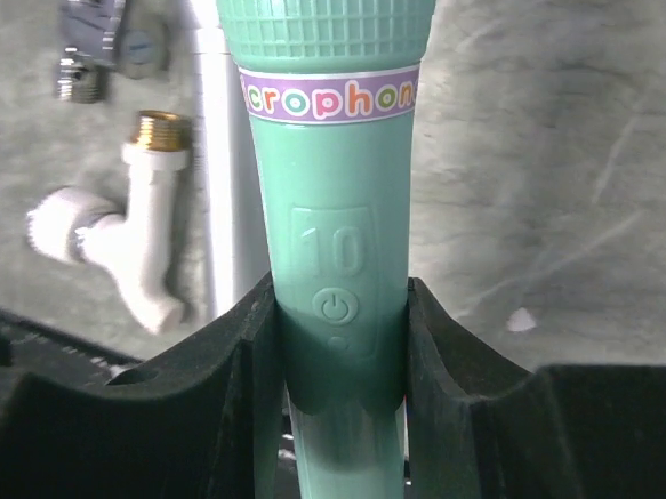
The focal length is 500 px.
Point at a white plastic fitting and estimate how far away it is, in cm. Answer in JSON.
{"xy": [81, 233], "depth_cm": 23.8}
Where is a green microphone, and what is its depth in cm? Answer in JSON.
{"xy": [327, 10], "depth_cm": 7.9}
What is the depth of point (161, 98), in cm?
24.1
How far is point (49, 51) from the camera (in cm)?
27.1
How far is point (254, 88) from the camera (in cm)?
9.2
